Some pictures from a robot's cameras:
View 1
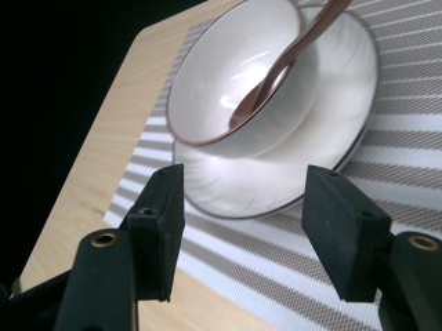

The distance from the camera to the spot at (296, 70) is 0.17 m.
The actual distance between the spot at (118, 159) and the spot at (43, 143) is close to 0.68 m.
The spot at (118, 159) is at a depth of 0.43 m.
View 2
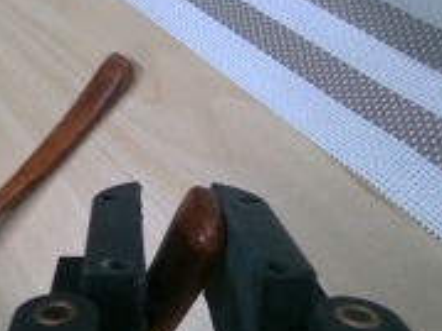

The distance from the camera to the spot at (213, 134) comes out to 0.19 m.
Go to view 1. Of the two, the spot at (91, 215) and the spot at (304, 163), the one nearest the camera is the spot at (304, 163).
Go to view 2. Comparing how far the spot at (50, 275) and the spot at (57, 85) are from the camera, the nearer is the spot at (50, 275).
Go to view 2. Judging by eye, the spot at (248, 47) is 0.20 m from the camera.
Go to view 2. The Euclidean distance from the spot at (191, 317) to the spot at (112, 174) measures 0.06 m.
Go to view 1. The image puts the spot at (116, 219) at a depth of 0.36 m.
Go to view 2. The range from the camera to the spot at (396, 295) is 0.15 m.
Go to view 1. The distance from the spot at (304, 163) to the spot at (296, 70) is 0.07 m.
